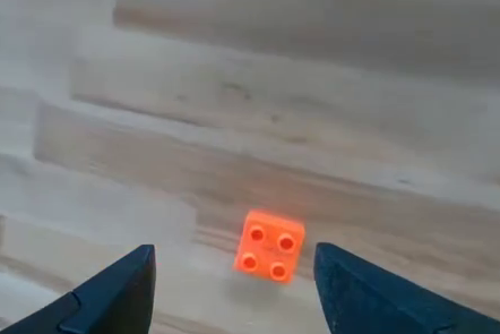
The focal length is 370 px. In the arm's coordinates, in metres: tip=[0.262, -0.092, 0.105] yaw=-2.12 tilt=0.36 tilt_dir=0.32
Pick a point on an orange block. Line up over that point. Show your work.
Orange block: at (272, 239)
Where the gripper would land: (277, 203)
Offset right in the image: about 0.000 m
Offset up in the image: about -0.017 m
Image right, in the arm's axes = (cos(yaw), sin(yaw)) = (cos(-2.12), sin(-2.12)) = (-0.522, -0.853)
Image up, in the arm's axes = (-sin(yaw), cos(yaw)) = (0.853, -0.522)
Move = offset right * image right + offset up * image up = 0.000 * (-0.522, -0.853) + (-0.017) * (0.853, -0.522) = (-0.015, 0.009) m
Target = tip + move = (0.262, -0.092) + (-0.015, 0.009) = (0.247, -0.083) m
Distance to move = sqrt((-0.015)^2 + 0.009^2) = 0.017 m
Lined up before the move (within 0.02 m)? 0.017 < 0.02, so yes
